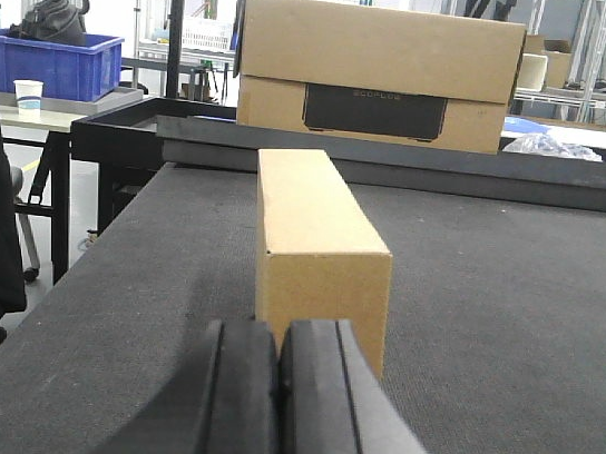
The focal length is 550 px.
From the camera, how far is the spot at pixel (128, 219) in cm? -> 68.0cm.
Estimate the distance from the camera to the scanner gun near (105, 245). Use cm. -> The camera can't see the scanner gun from here.
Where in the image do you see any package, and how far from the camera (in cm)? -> (314, 240), 24.3cm
